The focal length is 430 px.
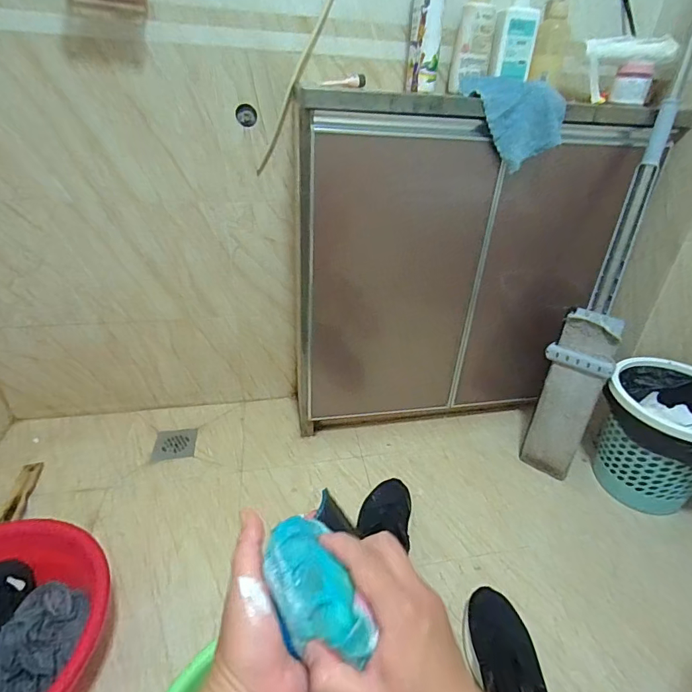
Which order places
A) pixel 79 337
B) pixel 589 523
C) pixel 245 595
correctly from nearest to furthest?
1. pixel 245 595
2. pixel 589 523
3. pixel 79 337

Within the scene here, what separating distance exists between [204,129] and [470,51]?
552 millimetres

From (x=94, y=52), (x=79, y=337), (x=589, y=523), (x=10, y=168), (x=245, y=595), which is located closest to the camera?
(x=245, y=595)

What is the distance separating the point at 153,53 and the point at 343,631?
37.23 inches

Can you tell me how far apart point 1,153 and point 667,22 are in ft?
4.50

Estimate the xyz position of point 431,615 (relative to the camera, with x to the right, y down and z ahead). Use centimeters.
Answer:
(5.8, 18.2, 29.9)

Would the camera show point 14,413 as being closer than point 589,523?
No

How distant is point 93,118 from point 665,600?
1.43 meters

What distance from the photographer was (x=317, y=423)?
116.9 cm

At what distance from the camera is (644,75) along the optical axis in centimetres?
80.4

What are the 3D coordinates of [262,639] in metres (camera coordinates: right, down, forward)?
(-0.055, 0.194, 0.298)

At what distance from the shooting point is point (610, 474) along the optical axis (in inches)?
38.89

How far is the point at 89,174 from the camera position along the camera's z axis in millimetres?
880

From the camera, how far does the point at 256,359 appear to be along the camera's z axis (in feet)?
3.90

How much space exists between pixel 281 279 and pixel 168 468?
1.740 feet

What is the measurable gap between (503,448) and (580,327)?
38.5 cm

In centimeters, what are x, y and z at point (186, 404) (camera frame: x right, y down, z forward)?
(-44.3, 16.1, 122.9)

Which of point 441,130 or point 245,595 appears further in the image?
point 441,130

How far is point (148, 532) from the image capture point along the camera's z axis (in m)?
0.91

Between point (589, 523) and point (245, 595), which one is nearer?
point (245, 595)

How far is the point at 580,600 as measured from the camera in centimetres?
81.4

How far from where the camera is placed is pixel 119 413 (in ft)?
3.91

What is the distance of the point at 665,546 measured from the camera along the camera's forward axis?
903 mm
